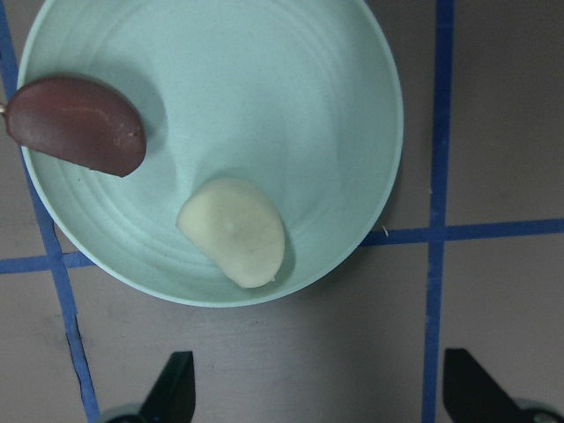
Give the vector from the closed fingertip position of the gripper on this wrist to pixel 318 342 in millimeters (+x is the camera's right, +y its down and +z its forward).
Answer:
(11, 32, 119)

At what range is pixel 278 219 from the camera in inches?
8.91

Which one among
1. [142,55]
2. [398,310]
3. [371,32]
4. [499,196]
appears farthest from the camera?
[398,310]

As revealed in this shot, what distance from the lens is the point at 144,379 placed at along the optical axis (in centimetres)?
28.5

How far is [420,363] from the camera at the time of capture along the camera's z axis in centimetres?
28.6

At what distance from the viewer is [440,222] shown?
0.257m

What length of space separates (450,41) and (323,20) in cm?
7.3

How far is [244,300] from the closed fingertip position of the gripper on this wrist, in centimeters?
8.8

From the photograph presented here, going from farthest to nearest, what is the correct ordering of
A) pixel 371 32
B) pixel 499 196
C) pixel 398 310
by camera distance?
pixel 398 310 → pixel 499 196 → pixel 371 32

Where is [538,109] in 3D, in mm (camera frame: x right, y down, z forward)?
(148, -59, 238)

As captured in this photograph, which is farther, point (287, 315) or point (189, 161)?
point (287, 315)

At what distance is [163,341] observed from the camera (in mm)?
277

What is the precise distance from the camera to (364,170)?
0.233 m

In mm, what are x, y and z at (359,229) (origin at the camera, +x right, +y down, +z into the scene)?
(42, 11, 230)

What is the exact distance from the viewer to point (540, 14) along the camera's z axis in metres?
0.224

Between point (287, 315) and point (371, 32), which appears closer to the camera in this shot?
point (371, 32)

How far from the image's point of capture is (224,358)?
0.924ft

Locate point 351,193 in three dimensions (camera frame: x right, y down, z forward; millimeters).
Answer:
(38, -10, 239)

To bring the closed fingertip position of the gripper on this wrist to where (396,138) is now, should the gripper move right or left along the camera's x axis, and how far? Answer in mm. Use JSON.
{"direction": "right", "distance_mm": 46}

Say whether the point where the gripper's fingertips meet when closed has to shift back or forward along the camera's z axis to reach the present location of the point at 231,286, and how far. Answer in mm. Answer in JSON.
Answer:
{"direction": "forward", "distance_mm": 86}

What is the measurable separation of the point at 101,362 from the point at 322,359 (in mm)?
152

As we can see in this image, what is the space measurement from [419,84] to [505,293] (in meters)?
0.150

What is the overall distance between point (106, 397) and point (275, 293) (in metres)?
0.156

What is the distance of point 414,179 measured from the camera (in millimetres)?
249

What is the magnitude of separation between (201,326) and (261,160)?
0.120m

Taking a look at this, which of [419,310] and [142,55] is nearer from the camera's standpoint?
[142,55]

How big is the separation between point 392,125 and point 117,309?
0.682ft
